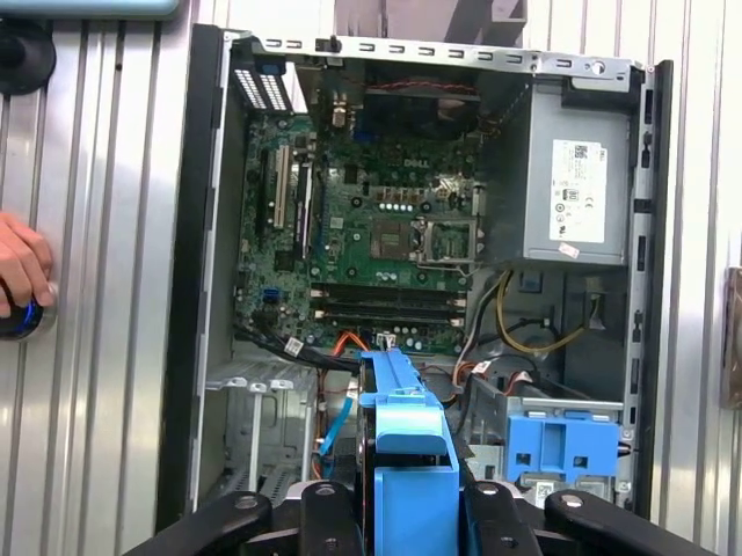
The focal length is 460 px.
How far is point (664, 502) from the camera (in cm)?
50.9
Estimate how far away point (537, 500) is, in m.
0.340
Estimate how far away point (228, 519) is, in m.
0.101
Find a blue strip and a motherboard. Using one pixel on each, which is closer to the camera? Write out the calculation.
Blue strip: at (341, 417), depth ≈ 43.4 cm
Motherboard: at (362, 236), depth ≈ 48.8 cm
Depths: 43.4 < 48.8
Closer: blue strip
